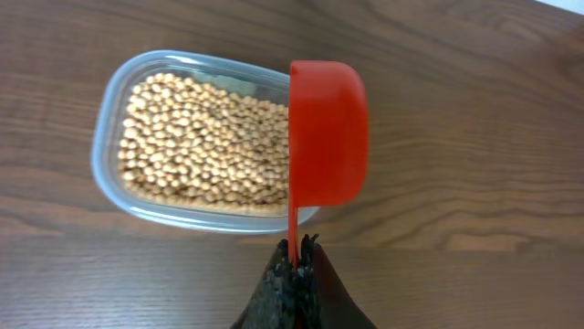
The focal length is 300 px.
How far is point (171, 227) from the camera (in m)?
0.258
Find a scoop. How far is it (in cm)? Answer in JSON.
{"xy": [327, 112], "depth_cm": 10.3}
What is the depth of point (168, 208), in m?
0.195
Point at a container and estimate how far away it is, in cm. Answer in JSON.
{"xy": [250, 80], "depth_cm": 22.9}
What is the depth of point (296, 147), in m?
0.101
